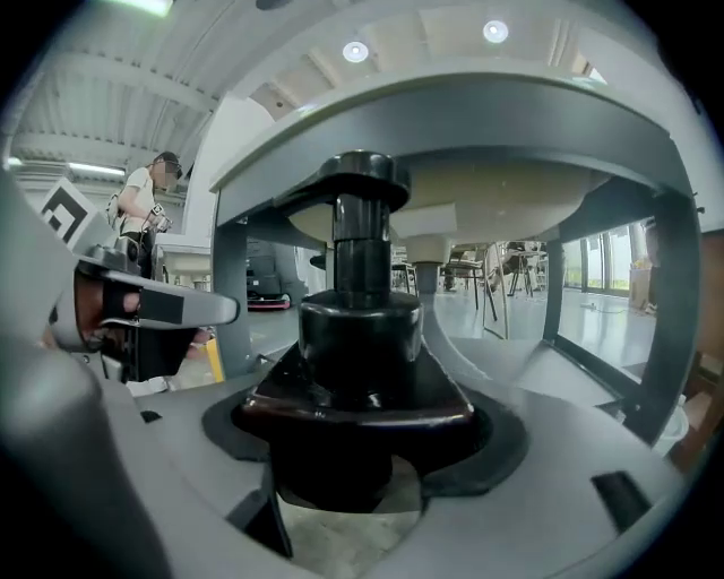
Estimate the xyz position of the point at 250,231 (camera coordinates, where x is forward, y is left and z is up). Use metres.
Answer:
(0.296, 0.219, 0.109)

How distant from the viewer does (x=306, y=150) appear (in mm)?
139

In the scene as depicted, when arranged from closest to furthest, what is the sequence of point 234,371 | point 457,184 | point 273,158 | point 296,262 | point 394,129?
point 394,129 < point 457,184 < point 273,158 < point 234,371 < point 296,262

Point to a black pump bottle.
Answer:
(362, 329)

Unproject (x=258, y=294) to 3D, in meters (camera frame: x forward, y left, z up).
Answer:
(1.295, 0.850, -0.073)

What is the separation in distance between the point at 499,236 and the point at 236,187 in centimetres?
41.0

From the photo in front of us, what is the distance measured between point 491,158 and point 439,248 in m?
0.161

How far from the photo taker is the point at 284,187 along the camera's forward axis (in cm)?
15.4

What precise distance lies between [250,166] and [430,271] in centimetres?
31.4

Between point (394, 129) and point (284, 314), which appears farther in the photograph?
point (284, 314)

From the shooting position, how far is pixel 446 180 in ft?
0.446

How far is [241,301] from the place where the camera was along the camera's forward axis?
11.08 inches

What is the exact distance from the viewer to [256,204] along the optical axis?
0.581 feet

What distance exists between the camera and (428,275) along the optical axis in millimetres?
272

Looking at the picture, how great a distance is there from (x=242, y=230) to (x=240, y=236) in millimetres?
15

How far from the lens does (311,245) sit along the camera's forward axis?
0.470m

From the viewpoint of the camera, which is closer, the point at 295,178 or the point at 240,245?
the point at 295,178

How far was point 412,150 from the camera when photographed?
0.328ft
